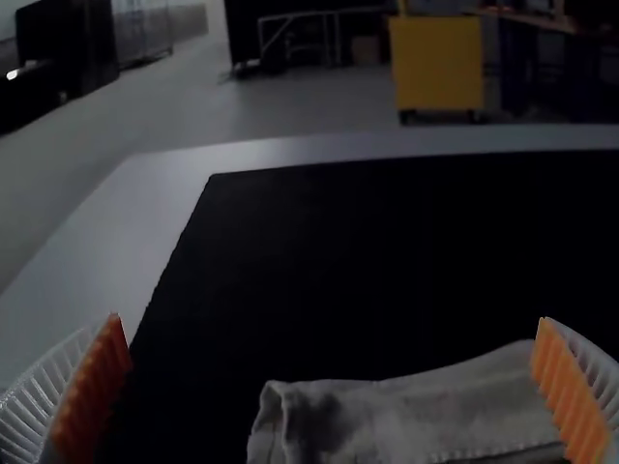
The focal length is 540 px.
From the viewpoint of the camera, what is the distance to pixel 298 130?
368.2 centimetres

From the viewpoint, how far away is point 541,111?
3841 millimetres

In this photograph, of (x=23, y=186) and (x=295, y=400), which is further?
(x=23, y=186)

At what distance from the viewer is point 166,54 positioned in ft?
22.910

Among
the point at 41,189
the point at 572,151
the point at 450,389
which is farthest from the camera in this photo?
the point at 41,189

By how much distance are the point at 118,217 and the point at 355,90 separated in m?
4.322

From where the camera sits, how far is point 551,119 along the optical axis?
3.670m

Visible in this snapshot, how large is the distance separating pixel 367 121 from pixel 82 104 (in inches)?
154.23

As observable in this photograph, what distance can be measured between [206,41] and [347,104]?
3.981 meters

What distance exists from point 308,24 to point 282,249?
5.968m

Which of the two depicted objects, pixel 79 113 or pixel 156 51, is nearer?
pixel 79 113

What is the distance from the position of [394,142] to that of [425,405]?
69.3cm

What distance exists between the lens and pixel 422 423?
1.154 ft

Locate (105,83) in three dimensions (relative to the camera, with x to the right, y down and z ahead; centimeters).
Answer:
(-305.1, -211.8, 626.4)

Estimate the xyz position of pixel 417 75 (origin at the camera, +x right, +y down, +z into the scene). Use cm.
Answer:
(60.3, -119.4, 365.3)

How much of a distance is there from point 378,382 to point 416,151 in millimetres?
605

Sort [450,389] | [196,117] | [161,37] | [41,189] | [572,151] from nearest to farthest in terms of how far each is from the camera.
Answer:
[450,389] → [572,151] → [41,189] → [196,117] → [161,37]

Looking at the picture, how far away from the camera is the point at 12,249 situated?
2450 millimetres

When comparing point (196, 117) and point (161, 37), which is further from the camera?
point (161, 37)

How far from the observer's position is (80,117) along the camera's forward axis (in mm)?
5204

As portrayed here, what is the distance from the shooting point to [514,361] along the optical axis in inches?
15.67

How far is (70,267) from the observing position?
62.6cm

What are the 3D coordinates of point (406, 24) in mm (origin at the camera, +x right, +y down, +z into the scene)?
(521, -1549, 3502)
